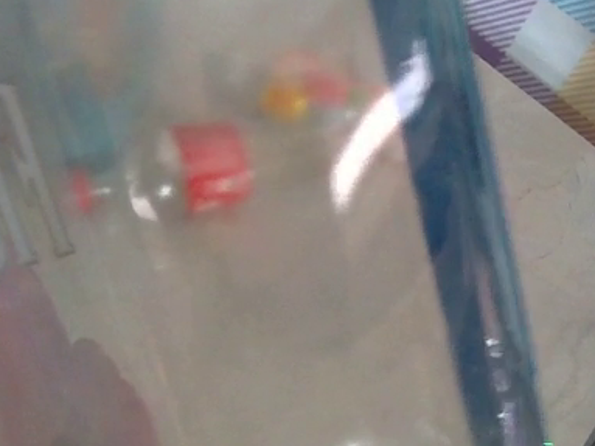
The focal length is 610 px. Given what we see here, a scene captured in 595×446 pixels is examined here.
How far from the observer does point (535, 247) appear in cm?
55.4

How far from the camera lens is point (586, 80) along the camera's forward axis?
759 mm

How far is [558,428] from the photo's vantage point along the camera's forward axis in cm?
42.7

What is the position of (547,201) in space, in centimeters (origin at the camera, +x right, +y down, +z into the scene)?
(25.5, -2.2, 60.8)

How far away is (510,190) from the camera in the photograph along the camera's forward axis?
60.2 cm

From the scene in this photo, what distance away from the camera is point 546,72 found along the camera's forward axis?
0.792 metres

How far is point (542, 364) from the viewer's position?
0.463 m

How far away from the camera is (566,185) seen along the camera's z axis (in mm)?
635

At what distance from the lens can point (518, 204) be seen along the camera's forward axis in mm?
590

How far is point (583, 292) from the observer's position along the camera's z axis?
53.1 cm

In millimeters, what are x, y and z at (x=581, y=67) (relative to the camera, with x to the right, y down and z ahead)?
(358, -196, 757)

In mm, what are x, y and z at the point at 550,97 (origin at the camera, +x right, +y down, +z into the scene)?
(337, -167, 800)
